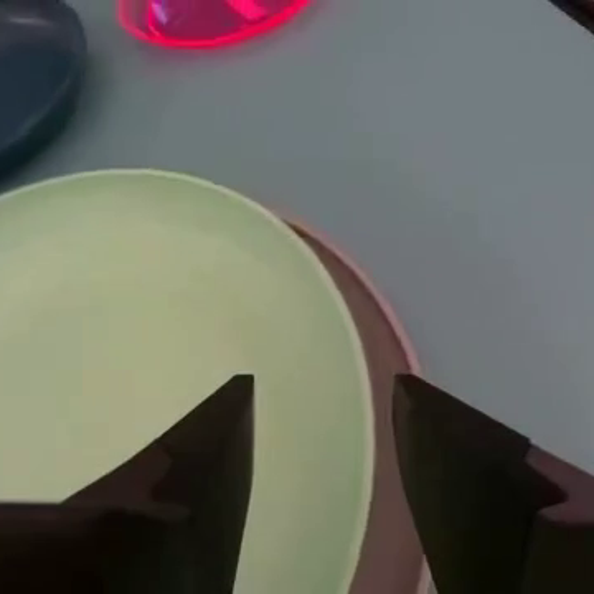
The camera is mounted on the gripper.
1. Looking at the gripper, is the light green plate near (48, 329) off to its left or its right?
left
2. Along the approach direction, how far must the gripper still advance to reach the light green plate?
0.131 m
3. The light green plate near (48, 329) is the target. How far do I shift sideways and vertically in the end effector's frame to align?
0.114 m left, 0.040 m down
